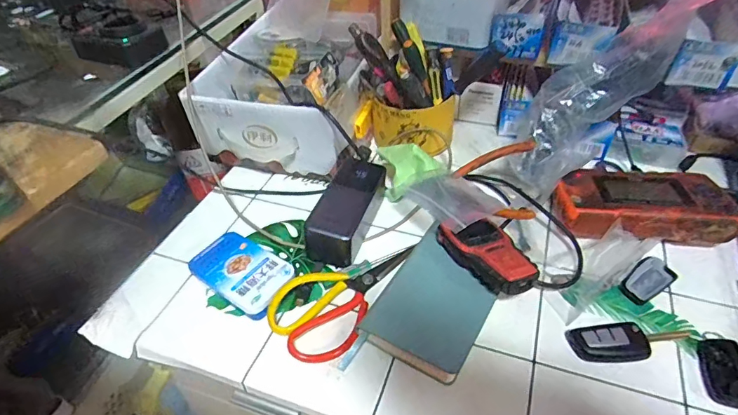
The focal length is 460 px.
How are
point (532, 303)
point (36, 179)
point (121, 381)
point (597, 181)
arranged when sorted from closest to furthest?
point (36, 179) → point (532, 303) → point (597, 181) → point (121, 381)

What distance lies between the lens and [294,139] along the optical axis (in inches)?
22.03

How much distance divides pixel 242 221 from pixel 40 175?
215 millimetres

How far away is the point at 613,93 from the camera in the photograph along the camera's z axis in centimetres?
47.6

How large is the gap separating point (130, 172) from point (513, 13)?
673 millimetres

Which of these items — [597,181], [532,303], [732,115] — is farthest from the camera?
[732,115]

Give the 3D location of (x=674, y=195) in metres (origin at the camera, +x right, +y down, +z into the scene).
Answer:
(0.321, -0.012, 0.482)

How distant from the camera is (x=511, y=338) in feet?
1.41

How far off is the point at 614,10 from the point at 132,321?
0.66 metres

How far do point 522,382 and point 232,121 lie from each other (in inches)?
17.04

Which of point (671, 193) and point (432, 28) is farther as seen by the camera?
point (432, 28)

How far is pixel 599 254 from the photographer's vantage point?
0.47m

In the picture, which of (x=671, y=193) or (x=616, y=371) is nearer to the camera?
(x=616, y=371)

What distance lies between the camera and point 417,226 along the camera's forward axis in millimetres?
538

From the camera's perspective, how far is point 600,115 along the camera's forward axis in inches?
19.85

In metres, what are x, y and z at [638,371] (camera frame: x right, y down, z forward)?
(0.234, 0.142, 0.396)

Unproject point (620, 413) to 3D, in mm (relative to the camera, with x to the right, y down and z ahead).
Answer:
(206, 169, 375)

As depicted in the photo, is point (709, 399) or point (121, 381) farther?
point (121, 381)

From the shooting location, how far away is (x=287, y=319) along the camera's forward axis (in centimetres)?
45.6

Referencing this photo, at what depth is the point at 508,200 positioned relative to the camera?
56.3 centimetres

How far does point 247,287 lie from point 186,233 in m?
0.14

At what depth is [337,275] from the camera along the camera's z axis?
0.47 metres

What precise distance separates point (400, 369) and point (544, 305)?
15.9cm
